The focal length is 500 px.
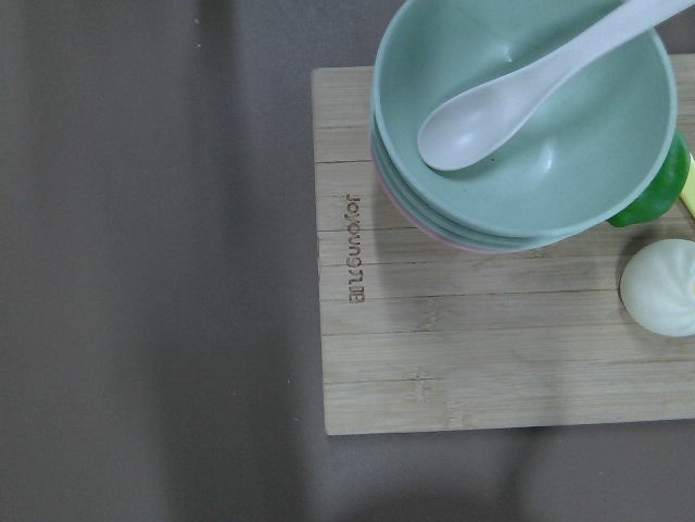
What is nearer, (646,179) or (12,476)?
(646,179)

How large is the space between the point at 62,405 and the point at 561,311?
335mm

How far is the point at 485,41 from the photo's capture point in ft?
0.885

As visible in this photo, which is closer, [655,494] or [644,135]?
[644,135]

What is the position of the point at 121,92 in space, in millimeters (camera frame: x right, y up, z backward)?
(-156, 114, -343)

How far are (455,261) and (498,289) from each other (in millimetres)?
34

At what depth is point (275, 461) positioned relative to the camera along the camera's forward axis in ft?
1.086

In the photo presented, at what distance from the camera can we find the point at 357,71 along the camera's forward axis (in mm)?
331

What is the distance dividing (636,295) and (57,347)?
0.375 meters

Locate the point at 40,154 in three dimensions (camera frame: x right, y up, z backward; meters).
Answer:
(-0.210, 0.071, -0.341)

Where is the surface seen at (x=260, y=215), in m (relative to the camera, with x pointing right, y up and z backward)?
(-0.060, 0.029, -0.338)

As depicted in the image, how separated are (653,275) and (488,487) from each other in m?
0.170

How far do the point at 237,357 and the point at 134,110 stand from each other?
182 mm

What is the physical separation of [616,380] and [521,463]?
3.23 inches

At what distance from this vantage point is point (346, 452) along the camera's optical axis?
13.02 inches

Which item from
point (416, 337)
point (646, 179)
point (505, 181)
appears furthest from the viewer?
point (416, 337)

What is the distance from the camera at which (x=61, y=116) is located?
342 mm

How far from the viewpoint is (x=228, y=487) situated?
33.0cm

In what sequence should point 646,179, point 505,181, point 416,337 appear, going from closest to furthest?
point 646,179, point 505,181, point 416,337

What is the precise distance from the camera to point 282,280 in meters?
0.336

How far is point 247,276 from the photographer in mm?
336

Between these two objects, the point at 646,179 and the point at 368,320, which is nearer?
the point at 646,179

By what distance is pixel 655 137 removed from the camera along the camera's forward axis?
0.743 feet
